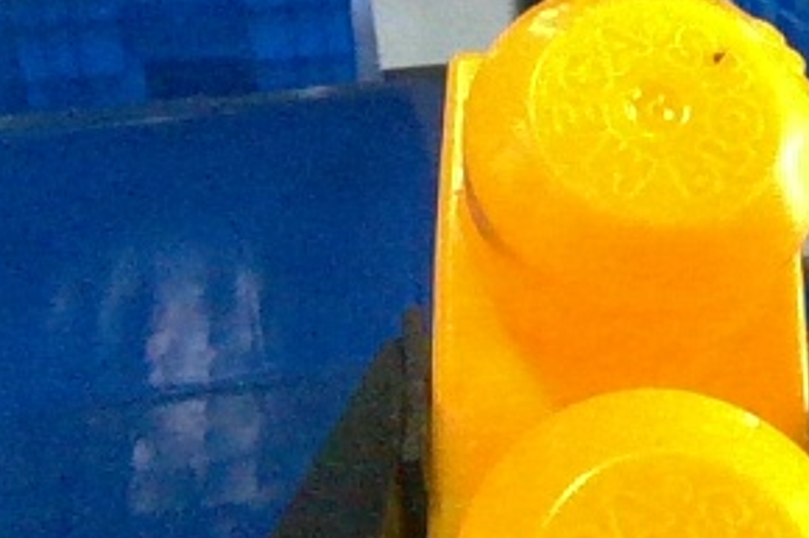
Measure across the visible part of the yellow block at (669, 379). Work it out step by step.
Real size ≈ 2.7 cm
Opposite edges: (433, 379), (807, 379)
Size in the image = 807 - 433 = 374 px
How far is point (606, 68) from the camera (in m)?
0.077
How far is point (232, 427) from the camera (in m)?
0.588
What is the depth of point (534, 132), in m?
0.074
